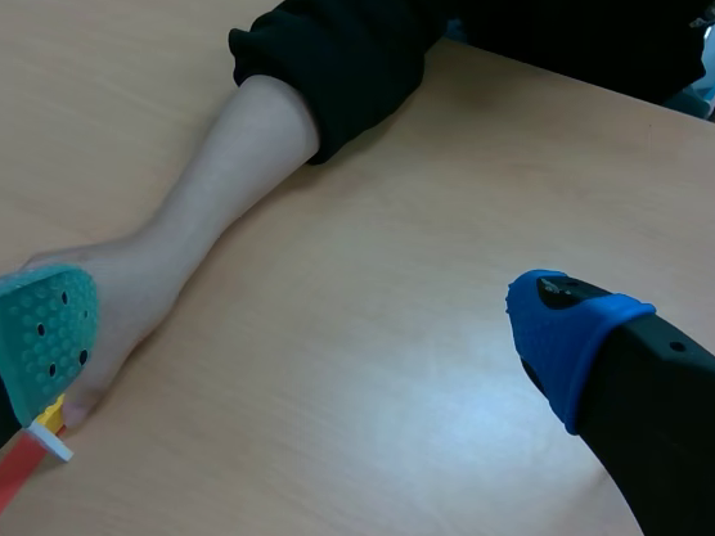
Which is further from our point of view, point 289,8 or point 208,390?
point 289,8

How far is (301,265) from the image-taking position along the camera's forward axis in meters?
0.411

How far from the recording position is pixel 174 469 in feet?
1.027

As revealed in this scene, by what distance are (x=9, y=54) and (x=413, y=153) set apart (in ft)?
1.426

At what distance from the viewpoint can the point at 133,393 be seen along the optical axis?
13.27 inches

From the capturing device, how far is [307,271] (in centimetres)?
40.8

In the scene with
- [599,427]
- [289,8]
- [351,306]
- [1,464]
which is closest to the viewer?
[599,427]

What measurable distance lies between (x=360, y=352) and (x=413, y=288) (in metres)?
0.073

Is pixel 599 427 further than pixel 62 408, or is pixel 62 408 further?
pixel 62 408

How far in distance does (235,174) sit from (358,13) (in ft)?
0.602

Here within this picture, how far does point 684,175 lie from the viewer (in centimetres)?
52.6

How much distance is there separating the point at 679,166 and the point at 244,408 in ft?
1.652

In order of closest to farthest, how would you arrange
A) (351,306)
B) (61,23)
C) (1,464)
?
(1,464), (351,306), (61,23)

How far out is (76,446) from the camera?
31.4 centimetres

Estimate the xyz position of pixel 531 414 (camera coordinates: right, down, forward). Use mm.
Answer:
(125, 106, 360)

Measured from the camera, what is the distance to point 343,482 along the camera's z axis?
1.051 ft

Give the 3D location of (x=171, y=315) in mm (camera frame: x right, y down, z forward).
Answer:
(-139, 36, 373)

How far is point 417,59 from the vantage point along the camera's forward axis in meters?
0.482

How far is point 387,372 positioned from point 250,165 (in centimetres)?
18.6

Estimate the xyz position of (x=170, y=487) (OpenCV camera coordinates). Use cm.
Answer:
(-11.6, 13.7, 30.7)

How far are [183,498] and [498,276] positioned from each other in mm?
289

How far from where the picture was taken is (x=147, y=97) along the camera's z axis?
0.504 metres

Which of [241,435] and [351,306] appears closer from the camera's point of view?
[241,435]
